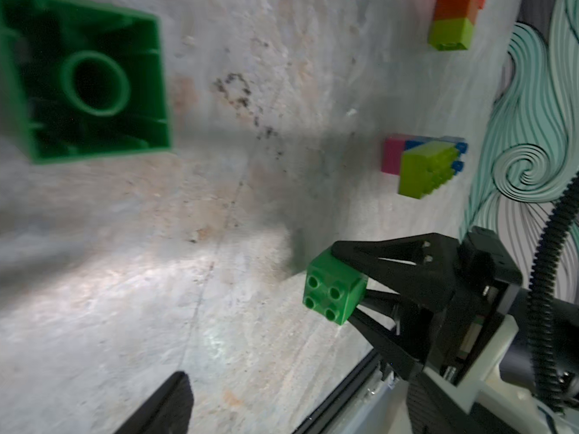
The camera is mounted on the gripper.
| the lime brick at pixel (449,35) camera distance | 27.8 cm |
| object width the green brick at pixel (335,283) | 4.2 cm |
